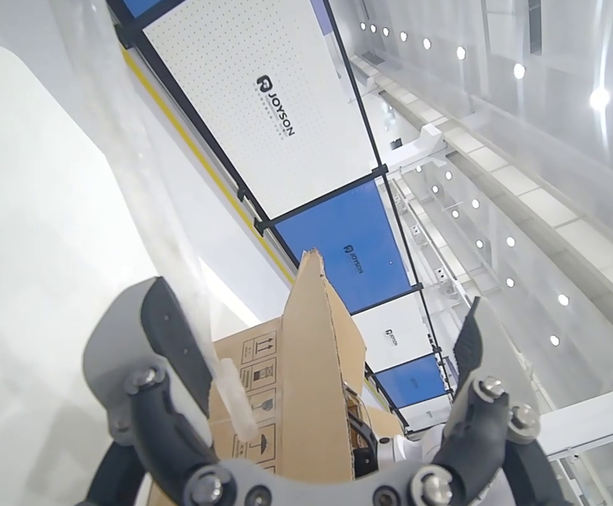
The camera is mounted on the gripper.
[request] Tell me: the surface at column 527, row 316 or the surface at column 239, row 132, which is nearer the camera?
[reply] surface at column 239, row 132
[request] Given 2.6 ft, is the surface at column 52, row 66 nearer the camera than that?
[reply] No.
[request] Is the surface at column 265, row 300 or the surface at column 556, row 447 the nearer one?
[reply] surface at column 265, row 300
